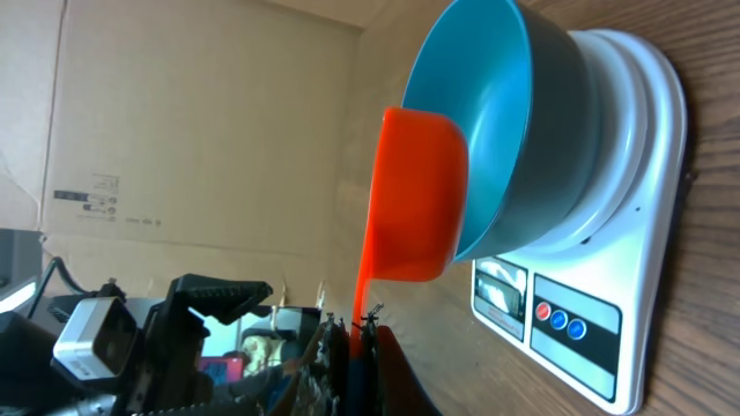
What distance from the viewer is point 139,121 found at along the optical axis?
88.4 cm

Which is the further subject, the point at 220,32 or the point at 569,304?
the point at 220,32

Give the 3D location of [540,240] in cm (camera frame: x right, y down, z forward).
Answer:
(10.7, 2.2, 23.1)

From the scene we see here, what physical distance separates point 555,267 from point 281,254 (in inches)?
35.01

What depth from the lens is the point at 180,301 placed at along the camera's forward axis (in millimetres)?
326

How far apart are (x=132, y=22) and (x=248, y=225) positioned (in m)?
0.535

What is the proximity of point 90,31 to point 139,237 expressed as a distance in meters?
0.483

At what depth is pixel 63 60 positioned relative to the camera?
0.821m

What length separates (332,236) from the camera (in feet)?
3.274

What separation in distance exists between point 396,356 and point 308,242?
1.000m

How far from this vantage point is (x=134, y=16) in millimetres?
826

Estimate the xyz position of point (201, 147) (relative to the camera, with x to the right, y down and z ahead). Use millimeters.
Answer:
(-411, -146, 930)

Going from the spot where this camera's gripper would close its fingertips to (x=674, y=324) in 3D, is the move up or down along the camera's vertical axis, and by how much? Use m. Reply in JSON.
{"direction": "down", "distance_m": 0.026}

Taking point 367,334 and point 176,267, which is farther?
point 176,267

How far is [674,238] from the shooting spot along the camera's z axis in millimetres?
196

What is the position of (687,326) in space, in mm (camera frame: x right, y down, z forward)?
(160, 60, 186)

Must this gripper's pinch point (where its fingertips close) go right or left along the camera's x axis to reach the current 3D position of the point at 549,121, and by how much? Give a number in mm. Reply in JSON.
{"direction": "right", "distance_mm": 81}

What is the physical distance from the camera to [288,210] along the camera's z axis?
3.353ft

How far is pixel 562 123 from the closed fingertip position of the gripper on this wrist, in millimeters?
138

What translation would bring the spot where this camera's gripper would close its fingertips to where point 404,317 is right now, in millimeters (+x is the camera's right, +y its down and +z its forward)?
(51, 117, 419)

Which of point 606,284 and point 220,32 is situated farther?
point 220,32

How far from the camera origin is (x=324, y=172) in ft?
3.354

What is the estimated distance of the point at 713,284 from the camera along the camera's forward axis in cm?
17.8

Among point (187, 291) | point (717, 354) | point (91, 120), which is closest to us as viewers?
point (717, 354)

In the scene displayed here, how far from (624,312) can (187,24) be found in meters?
0.972

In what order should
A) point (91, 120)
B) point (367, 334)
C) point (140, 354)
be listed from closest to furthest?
point (367, 334)
point (140, 354)
point (91, 120)

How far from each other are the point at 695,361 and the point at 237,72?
0.949 meters
